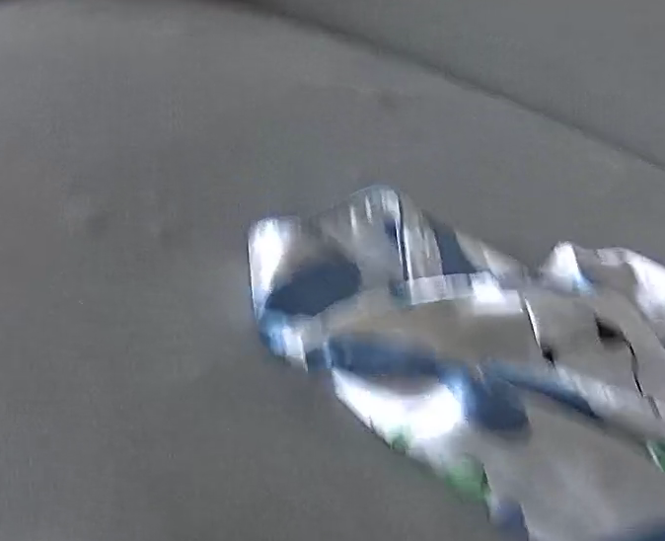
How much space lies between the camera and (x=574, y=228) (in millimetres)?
467

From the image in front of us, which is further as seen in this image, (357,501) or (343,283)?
(343,283)

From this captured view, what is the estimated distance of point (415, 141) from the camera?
0.500m

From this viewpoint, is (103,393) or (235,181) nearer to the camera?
(103,393)

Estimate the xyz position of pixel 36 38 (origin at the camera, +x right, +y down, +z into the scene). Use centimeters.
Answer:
(-22.4, -18.6, 51.3)

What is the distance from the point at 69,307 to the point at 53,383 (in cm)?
4.4

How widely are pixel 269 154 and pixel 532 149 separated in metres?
0.216

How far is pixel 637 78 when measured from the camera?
25.34 inches

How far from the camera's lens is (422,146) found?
496 mm

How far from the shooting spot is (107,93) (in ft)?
1.495

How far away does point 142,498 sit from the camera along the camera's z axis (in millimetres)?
223

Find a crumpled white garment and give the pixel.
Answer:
[551,386]

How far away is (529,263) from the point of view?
415mm

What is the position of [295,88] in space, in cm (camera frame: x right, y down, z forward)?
(-2.7, -13.2, 52.0)

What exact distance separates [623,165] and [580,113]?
11.3 cm

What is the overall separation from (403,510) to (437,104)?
1.255ft

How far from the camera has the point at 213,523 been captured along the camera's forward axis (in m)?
0.222

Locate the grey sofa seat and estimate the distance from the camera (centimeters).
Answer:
(7,316), 27.3 centimeters

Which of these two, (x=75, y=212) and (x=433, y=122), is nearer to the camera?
(x=75, y=212)
